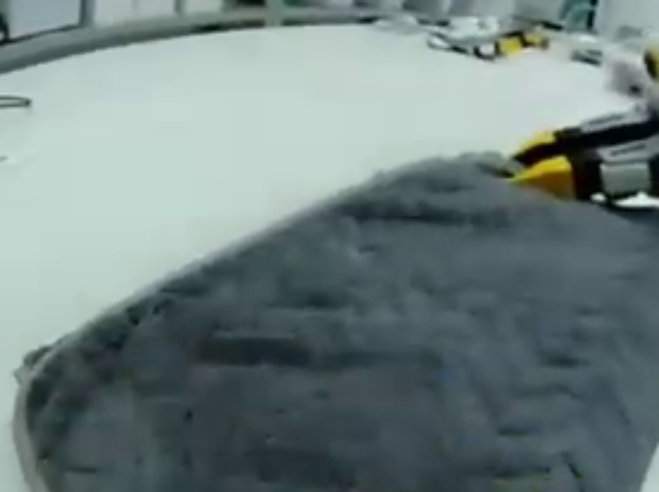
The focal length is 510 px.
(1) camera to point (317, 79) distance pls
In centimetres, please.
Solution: 66.0 centimetres
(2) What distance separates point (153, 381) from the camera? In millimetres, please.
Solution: 142 millimetres
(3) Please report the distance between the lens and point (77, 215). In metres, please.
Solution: 0.297 metres
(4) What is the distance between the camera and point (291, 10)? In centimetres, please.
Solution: 261.8 centimetres
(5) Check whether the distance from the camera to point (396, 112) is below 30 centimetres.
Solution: no
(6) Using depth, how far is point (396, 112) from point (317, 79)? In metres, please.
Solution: 0.178 metres
